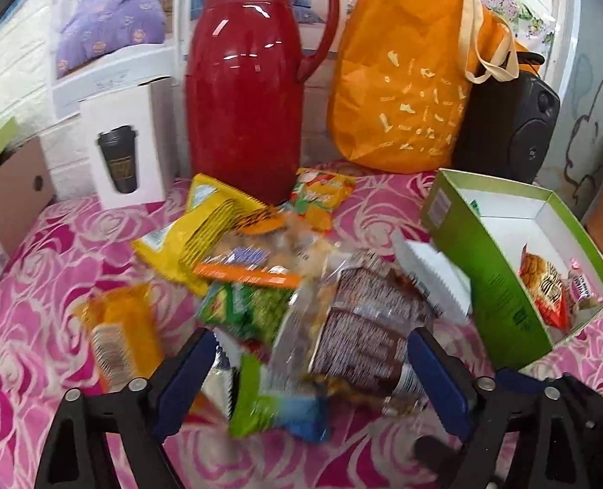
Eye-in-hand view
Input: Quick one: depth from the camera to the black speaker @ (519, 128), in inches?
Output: 9.6 in
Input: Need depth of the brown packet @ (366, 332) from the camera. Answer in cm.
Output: 13.4 cm
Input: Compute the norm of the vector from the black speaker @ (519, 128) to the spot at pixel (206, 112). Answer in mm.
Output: 395 mm
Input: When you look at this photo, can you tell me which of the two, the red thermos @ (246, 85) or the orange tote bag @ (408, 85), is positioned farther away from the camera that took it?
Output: the orange tote bag
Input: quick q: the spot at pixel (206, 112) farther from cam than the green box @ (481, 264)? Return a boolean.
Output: true
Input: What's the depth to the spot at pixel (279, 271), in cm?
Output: 15.6 cm
